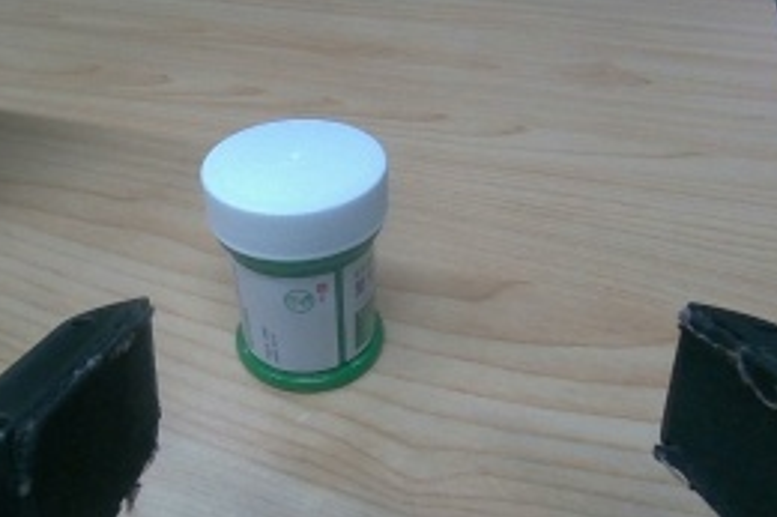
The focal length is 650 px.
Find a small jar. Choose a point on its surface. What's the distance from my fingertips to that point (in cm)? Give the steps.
Where the fingertips would meet: at (396, 357), depth ≈ 11.2 cm
Small jar: at (291, 171), depth ≈ 13.6 cm
Forward = object depth - fingertip depth = 13.6 - 11.2 = 2.4 cm
Right of the fingertips ≈ -2.0 cm
Down from the fingertips ≈ -3.7 cm
Straight-line distance = sqrt(forward^2 + right^2 + down^2) = sqrt(2.4^2 + (-2.0)^2 + (-3.7)^2) = 4.8 cm
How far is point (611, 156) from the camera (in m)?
0.241
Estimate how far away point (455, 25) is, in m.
0.345
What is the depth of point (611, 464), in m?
0.144
